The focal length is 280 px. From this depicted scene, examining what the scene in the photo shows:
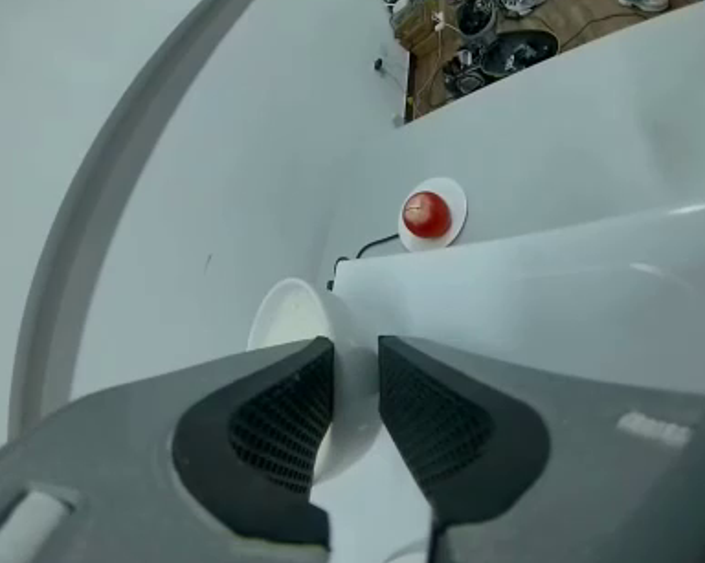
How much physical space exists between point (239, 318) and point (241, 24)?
1.440 m

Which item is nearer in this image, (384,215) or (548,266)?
(548,266)

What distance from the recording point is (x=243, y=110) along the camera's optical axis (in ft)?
3.432

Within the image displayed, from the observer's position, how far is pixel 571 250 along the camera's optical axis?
0.107m

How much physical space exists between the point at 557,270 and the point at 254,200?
117.0 cm

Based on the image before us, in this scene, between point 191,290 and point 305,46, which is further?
point 305,46

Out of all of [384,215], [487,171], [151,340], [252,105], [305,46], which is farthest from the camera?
[305,46]

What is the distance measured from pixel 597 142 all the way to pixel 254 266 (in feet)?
3.732

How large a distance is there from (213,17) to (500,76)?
1546mm

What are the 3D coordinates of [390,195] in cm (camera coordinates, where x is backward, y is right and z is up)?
(-62.3, 8.9, 20.0)

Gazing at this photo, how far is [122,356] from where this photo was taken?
84.0 centimetres

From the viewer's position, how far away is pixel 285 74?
115.1cm

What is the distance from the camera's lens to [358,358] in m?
0.121

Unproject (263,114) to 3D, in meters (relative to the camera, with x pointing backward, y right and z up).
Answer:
(-1.105, -0.432, 0.761)

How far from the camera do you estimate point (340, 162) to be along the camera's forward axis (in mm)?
1375

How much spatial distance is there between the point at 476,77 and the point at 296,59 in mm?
1045

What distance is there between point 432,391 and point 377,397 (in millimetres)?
44

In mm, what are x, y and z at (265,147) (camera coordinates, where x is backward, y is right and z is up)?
(-1125, -406, 591)

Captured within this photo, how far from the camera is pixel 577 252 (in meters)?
0.105

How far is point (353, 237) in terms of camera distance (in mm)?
716

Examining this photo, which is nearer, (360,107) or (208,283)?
(208,283)

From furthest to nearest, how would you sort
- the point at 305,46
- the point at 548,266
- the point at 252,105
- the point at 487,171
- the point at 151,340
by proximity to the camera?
the point at 305,46 → the point at 252,105 → the point at 151,340 → the point at 487,171 → the point at 548,266

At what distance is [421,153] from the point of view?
0.563 m
